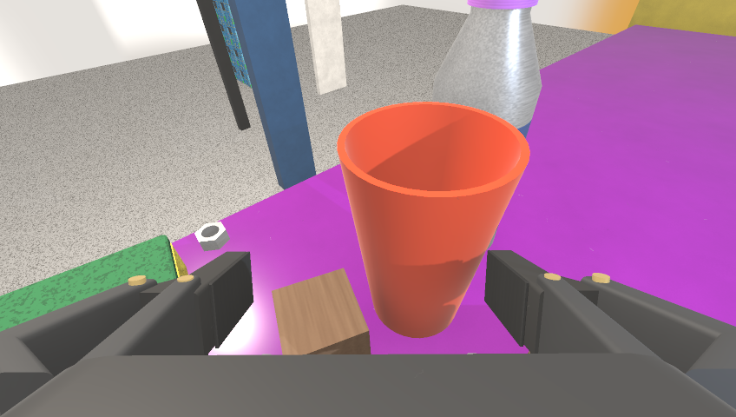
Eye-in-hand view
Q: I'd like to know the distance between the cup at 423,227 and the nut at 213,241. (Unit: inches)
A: About 6.9 in.
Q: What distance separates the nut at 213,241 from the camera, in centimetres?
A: I'd say 22.6 cm.
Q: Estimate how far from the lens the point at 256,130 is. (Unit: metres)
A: Its depth is about 2.102 m.
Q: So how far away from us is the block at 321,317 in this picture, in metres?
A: Approximately 0.146 m.
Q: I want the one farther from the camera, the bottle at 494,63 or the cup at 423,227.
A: I think the bottle.
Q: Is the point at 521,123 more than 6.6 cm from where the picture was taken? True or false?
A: true
